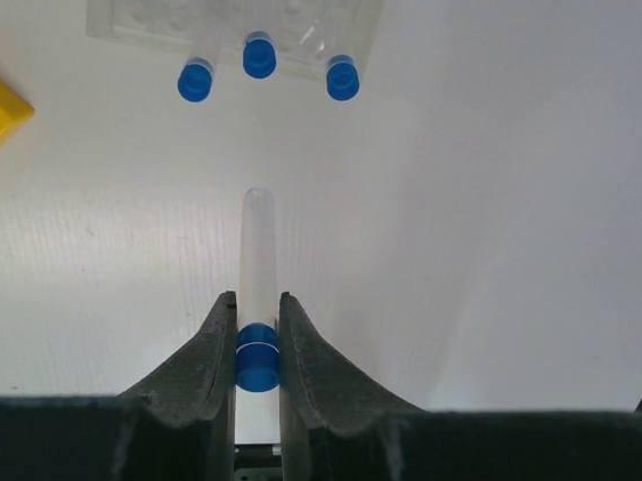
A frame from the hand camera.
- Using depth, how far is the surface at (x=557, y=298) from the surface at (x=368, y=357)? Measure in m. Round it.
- I'd say 0.14m.
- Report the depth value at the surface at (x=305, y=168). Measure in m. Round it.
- 0.30m, roughly.
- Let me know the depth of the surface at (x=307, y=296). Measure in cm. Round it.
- The camera is 35cm from the surface at (x=307, y=296).
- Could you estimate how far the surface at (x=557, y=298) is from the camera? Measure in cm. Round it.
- The depth is 38cm.
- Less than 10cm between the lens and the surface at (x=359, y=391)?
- Yep.
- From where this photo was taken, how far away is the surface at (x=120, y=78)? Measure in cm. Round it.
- It's about 26cm away.
